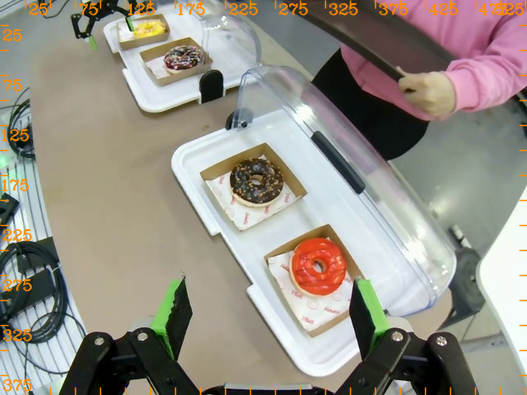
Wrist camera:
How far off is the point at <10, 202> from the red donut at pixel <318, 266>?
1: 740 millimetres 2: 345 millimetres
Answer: 1
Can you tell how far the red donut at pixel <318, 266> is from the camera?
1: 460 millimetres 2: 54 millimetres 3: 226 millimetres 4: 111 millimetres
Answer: 1
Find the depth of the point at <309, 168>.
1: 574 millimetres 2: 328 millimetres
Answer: 1
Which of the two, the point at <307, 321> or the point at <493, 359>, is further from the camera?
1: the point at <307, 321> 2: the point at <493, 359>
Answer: 2
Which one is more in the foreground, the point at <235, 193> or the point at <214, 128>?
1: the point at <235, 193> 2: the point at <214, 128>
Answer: 1
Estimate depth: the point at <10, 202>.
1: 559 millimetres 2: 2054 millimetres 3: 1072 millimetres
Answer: 1
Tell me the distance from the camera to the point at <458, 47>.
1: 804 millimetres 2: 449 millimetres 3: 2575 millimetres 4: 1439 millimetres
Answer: 2
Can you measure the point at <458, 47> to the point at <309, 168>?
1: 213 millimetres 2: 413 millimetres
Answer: 2
